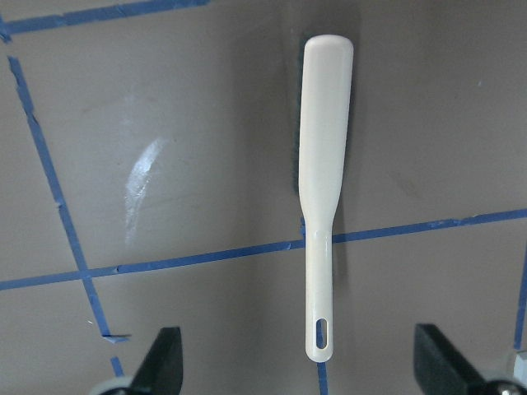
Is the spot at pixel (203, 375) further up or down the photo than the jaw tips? down
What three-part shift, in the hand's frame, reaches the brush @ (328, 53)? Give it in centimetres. right: 3.4, up: 15.3, forward: 15.0
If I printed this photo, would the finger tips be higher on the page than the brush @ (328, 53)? no
